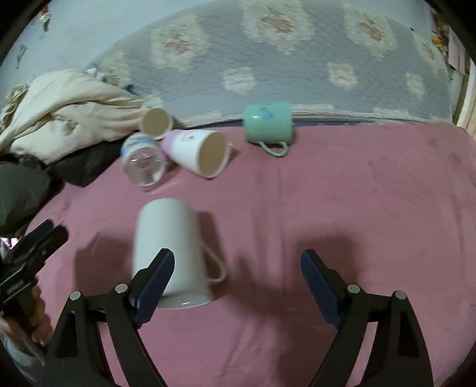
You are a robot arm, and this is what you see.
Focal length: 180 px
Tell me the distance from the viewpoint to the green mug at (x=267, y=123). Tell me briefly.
0.31 meters from the camera.
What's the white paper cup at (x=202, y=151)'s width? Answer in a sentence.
It's about 0.07 meters across.
